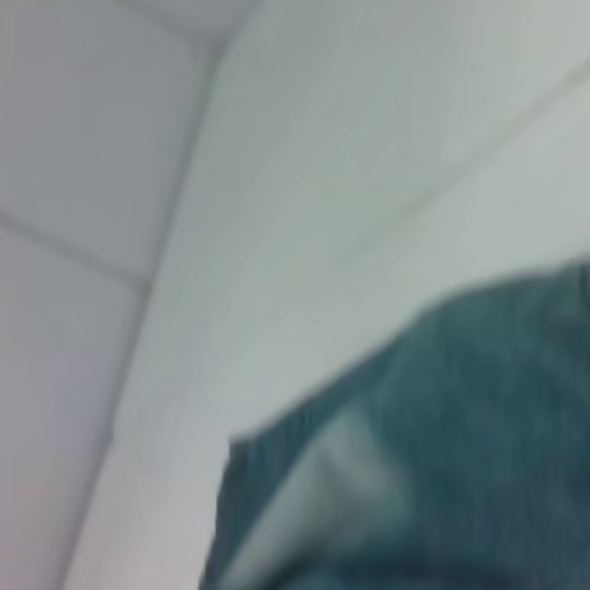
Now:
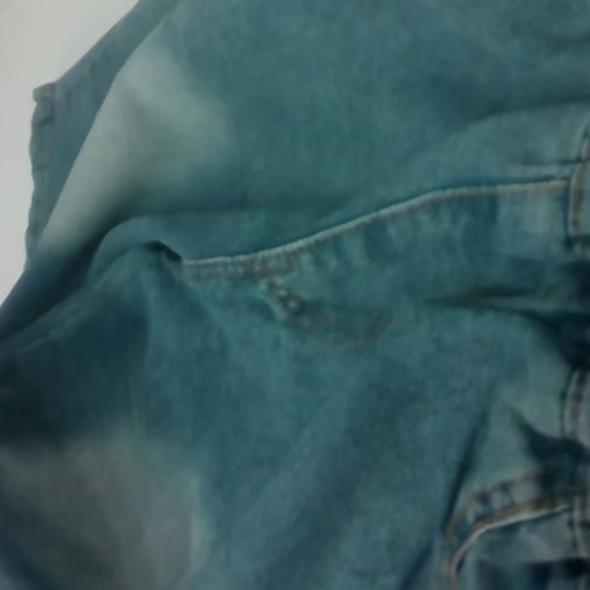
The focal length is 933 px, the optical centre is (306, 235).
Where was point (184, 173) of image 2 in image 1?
[364, 537]
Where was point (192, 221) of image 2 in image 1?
[368, 583]
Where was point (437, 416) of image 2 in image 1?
out of view
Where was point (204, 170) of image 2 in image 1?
[383, 536]
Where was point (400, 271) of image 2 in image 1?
out of view
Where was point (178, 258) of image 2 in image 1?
out of view
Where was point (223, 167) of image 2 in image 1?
[401, 535]
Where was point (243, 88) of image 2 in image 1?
[428, 463]
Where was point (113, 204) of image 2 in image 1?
[292, 560]
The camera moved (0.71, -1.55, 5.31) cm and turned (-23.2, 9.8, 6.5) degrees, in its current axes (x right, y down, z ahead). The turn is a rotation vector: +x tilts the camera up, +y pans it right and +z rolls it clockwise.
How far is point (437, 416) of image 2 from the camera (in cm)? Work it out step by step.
Match in image 1: out of view, so can't triangulate
Depth by eye ≈ 27.2 cm
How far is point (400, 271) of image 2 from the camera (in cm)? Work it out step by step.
Match in image 1: out of view, so can't triangulate
Depth by eye ≈ 28.9 cm
